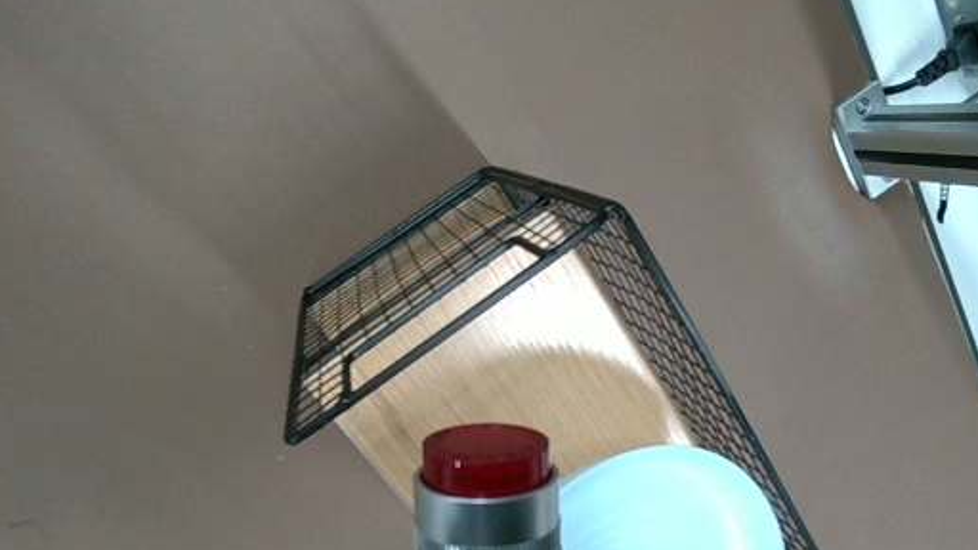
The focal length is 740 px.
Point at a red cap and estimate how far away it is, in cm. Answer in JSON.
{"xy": [470, 461], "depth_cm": 12.7}
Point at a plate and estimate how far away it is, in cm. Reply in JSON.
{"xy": [671, 533], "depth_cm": 30.7}
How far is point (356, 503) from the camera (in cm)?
56.1
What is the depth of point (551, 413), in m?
0.40
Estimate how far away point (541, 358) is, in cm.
39.0
